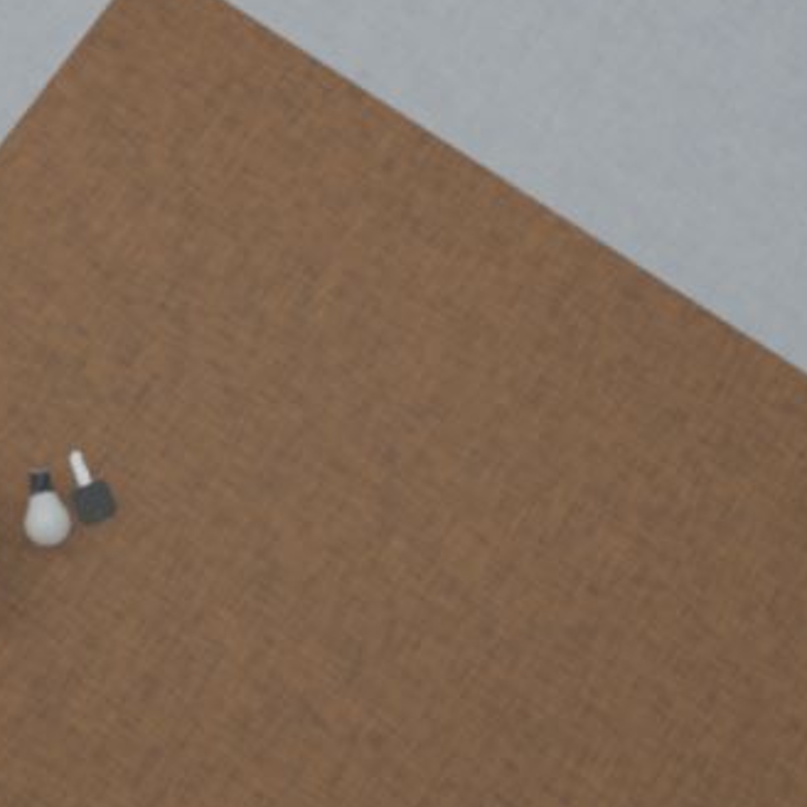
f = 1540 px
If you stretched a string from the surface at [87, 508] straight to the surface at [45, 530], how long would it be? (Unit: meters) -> 0.034
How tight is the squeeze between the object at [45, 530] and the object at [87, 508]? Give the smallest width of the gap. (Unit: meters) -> 0.007
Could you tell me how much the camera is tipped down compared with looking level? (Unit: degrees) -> 75
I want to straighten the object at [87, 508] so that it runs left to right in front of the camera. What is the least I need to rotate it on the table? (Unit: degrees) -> 67
